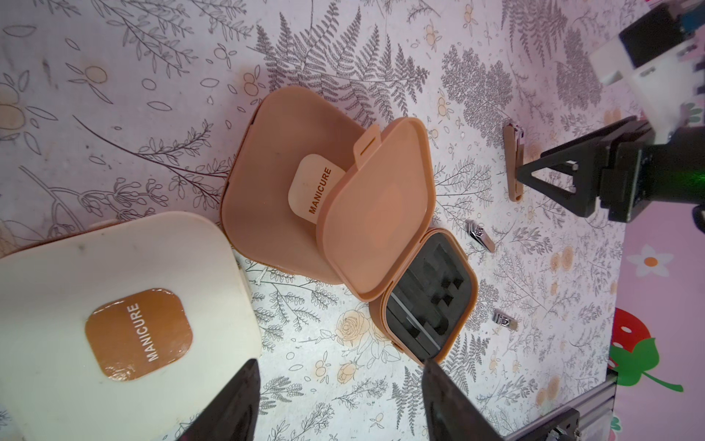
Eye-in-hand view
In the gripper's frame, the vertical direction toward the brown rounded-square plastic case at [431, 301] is down.
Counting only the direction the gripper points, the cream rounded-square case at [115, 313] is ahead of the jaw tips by 2.7 centimetres.
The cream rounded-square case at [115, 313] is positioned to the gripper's left.
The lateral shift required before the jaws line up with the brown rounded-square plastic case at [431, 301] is 8.3 centimetres right.
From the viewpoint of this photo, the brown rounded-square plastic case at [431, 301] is 23.6 centimetres away.
